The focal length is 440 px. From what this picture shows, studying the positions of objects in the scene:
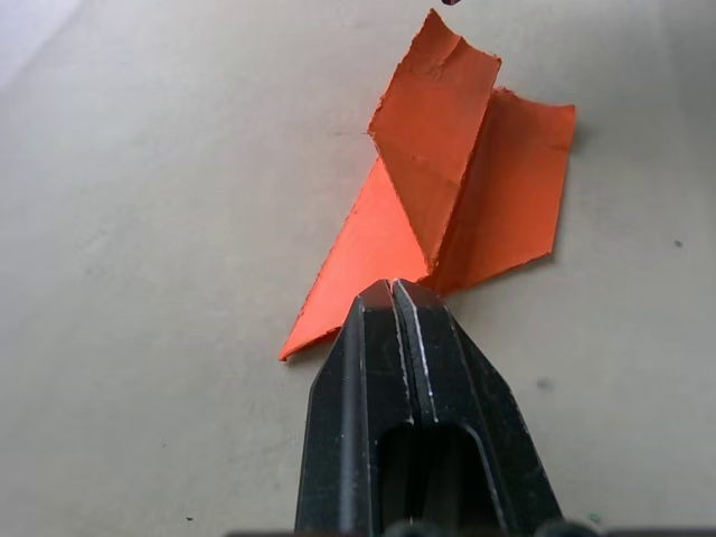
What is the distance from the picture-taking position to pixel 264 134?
0.581ft

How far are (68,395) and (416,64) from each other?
15.2cm

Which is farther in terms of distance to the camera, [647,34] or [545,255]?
[647,34]

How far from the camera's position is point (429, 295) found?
81mm

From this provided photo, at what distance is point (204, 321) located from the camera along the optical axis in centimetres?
13.6

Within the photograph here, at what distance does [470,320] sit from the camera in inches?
5.45

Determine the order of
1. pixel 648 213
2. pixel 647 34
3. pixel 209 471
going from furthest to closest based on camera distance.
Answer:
1. pixel 647 34
2. pixel 648 213
3. pixel 209 471

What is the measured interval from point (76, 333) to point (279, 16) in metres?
0.173

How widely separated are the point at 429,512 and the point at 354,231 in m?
0.103

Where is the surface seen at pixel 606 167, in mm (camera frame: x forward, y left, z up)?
(176, -100, 40)

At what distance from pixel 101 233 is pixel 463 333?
133mm

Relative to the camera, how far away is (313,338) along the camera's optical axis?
0.431ft

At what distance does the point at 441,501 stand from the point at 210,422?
0.081 m

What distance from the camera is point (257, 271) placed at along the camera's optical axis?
146 mm

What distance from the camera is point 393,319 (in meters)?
0.074

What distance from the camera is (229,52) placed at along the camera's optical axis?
0.201 meters

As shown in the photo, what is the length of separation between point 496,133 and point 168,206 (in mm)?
131

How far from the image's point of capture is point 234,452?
11.7 cm

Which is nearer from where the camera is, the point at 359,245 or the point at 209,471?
the point at 209,471

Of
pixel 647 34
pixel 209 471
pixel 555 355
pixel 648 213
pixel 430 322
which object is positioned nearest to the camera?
pixel 430 322

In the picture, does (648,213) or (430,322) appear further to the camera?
(648,213)

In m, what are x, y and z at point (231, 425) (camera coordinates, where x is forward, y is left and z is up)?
(0.121, 0.035, -0.044)

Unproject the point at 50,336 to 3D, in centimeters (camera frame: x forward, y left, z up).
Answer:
(13.1, 9.2, -2.1)
